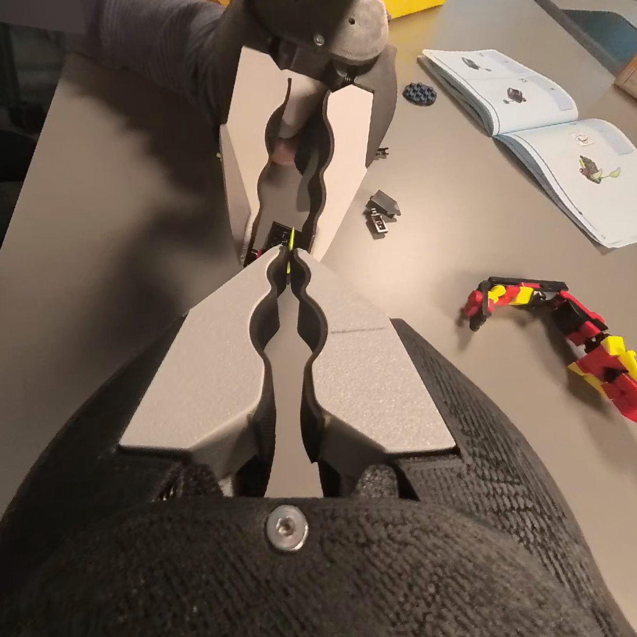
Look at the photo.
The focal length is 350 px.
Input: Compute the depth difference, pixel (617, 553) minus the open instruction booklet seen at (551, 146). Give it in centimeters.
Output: roughly -11.6 cm
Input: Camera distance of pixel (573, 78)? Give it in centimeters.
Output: roughly 38.8 cm
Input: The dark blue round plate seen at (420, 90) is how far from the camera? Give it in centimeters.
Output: roughly 32.9 cm
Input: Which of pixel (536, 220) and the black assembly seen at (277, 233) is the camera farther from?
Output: pixel (536, 220)
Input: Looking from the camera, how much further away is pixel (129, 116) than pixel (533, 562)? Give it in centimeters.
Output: roughly 20.3 cm
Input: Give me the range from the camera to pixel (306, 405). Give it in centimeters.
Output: roughly 7.8 cm
